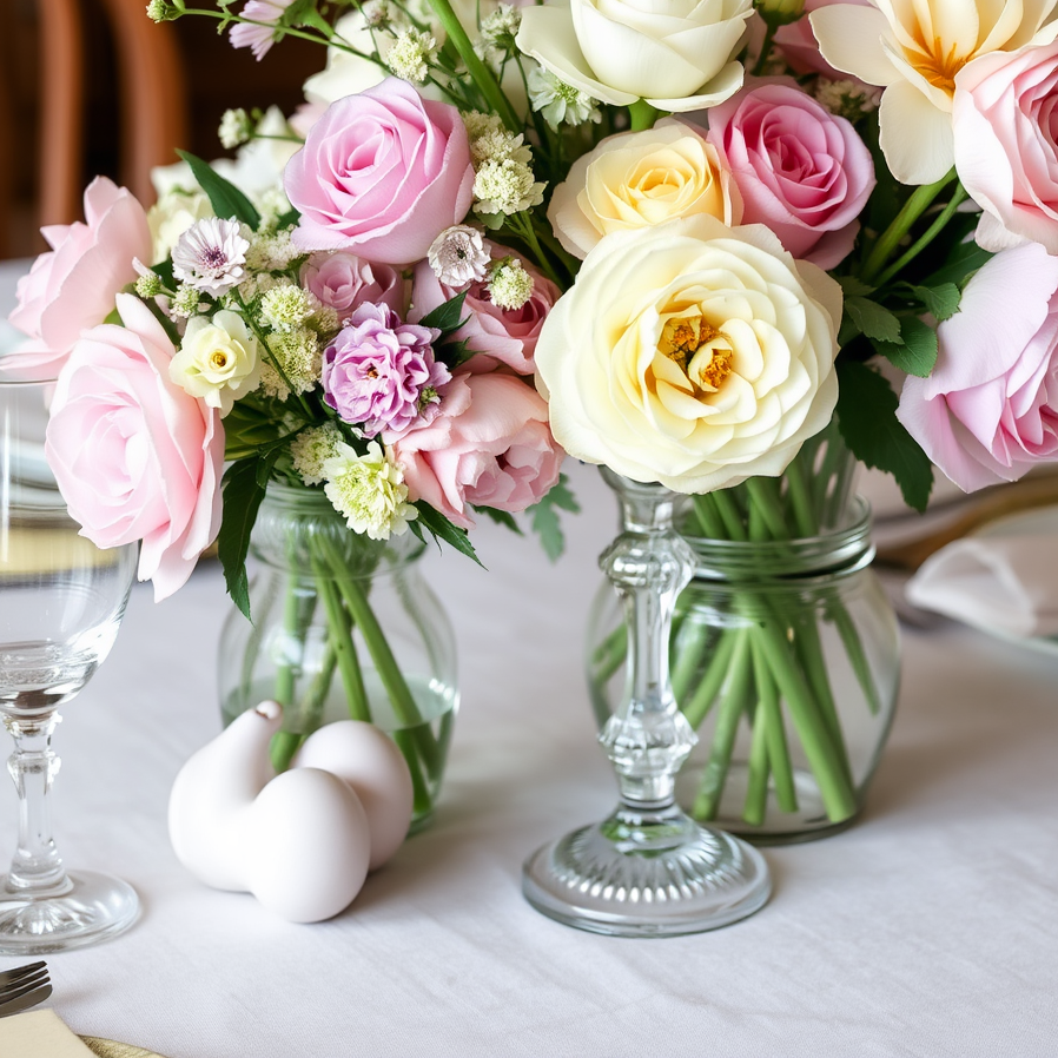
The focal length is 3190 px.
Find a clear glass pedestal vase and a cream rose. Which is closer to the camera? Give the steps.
Clear glass pedestal vase: pixel (647, 762), depth: about 107.9 cm
Cream rose: pixel (690, 354), depth: about 97.7 cm
Comparison: 97.7 < 107.9
Closer to the camera: cream rose
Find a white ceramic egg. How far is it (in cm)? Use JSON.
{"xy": [367, 778], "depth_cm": 106.7}
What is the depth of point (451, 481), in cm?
99.1
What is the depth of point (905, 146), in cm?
99.6
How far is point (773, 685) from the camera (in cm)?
111.3
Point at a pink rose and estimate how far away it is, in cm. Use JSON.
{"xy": [137, 447], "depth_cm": 98.3}
